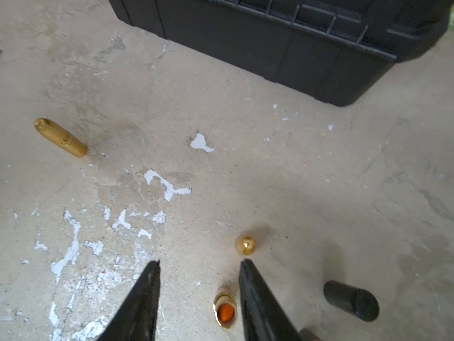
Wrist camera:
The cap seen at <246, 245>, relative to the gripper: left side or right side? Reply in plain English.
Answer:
In the photo, the cap seen at <246, 245> is found to the right of the gripper.
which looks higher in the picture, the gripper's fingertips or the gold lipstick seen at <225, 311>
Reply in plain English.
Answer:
In the picture, the gripper's fingertips appear higher than the gold lipstick seen at <225, 311>.
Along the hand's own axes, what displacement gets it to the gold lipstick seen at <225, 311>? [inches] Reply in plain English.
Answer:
Using the gripper's own axes, the move from the fingertips to the gold lipstick seen at <225, 311> is 0.8 in to the right, 3.3 in down and 1.2 in forward.
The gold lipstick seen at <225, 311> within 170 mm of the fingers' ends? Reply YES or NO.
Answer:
YES
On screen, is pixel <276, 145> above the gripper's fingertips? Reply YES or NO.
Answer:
YES.
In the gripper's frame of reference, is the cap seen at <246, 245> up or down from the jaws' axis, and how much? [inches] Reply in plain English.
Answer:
The up/down move of the end effector in its own frame that lines it up with the cap seen at <246, 245> is 2.7 in down.
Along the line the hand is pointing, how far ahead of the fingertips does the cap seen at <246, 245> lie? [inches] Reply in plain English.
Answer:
To be level with the cap seen at <246, 245>, the gripper must still advance 2.9 in.
